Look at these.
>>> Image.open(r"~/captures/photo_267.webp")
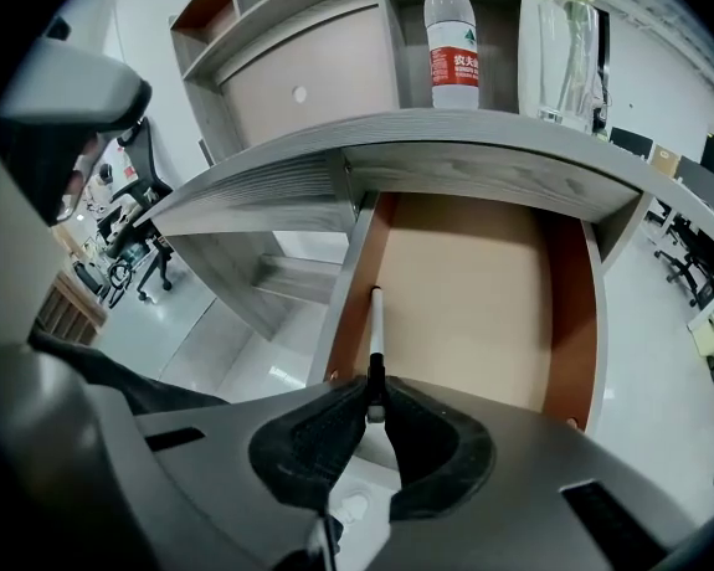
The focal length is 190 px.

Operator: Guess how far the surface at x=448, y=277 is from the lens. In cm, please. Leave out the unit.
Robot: 16.0
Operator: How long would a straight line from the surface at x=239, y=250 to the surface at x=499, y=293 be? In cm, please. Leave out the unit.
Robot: 78.3
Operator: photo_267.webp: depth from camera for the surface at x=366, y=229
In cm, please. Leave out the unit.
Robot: 14.0
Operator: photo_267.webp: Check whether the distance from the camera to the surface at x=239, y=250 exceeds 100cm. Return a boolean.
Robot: False
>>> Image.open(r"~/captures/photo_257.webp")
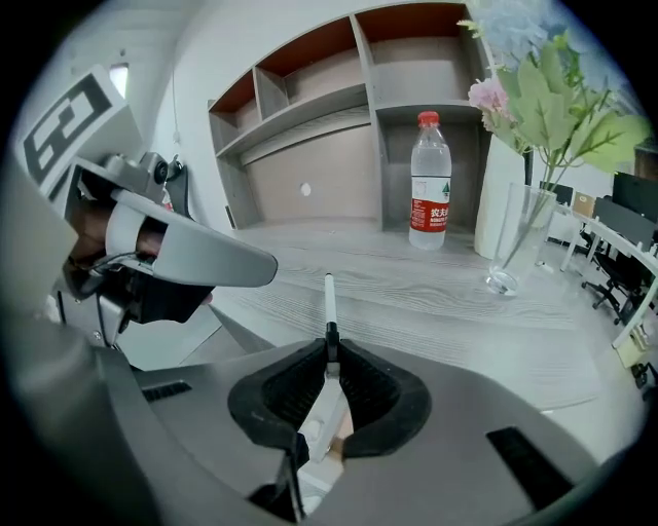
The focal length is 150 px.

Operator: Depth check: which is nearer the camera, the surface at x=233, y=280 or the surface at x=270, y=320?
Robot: surface at x=233, y=280
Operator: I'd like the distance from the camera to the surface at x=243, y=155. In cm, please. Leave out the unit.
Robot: 55.2
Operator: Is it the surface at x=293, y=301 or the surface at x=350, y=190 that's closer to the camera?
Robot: surface at x=293, y=301
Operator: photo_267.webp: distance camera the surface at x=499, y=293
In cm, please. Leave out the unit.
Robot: 13.9
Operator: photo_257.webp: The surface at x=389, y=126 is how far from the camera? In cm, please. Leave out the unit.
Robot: 31.9
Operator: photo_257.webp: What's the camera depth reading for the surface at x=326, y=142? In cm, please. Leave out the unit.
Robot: 41.9
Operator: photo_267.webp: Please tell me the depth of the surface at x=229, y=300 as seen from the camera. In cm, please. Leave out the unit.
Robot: 65.8
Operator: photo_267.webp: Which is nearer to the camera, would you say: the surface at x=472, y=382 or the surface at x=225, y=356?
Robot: surface at x=472, y=382
